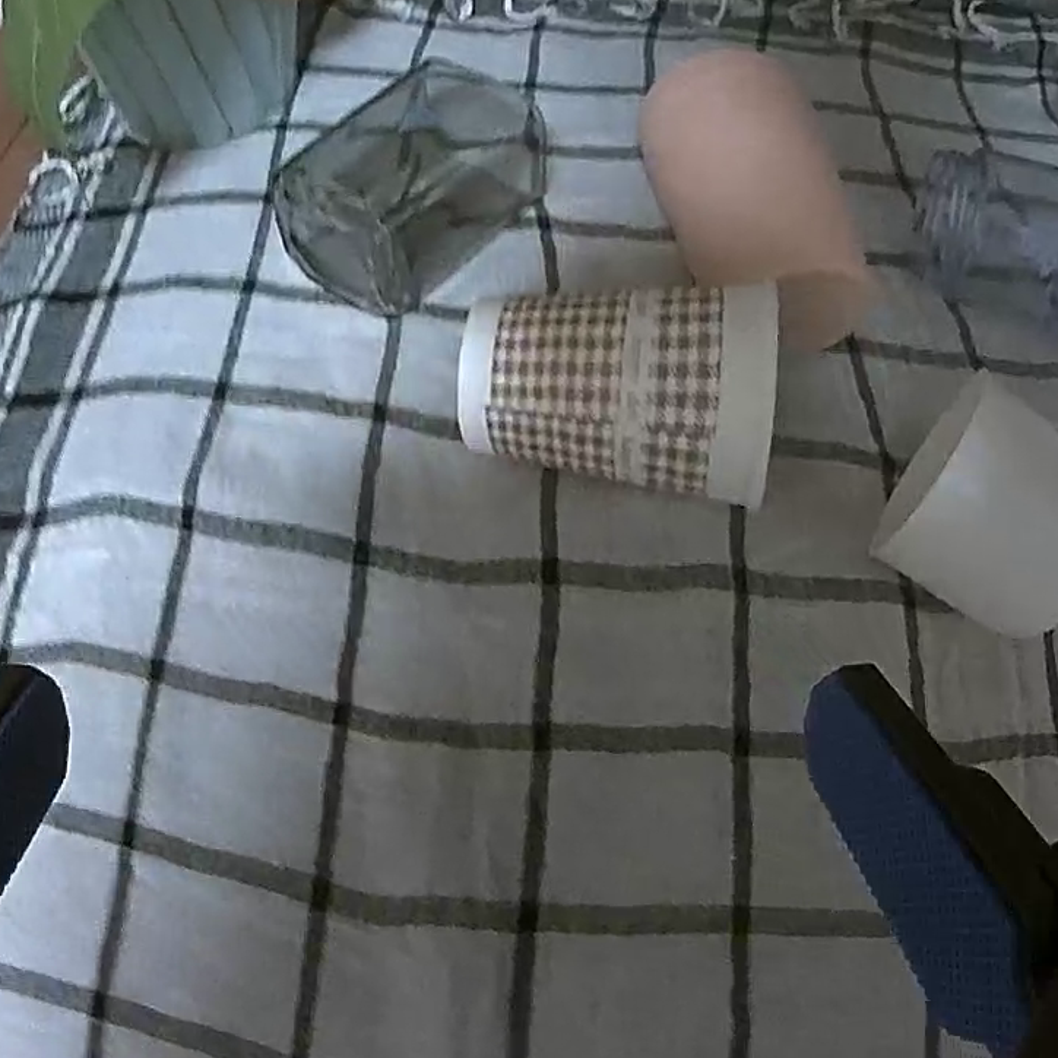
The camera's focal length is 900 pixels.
Would the pink cup near x=734, y=151 appear on the left or right if this photo were shown mirrored?
Answer:
Left.
Were the photo printed and hung upside down on a wall, which of the pink cup near x=734, y=151 or the checkered paper cup near x=652, y=389 would be seen nearer the floor?
Answer:
The pink cup.
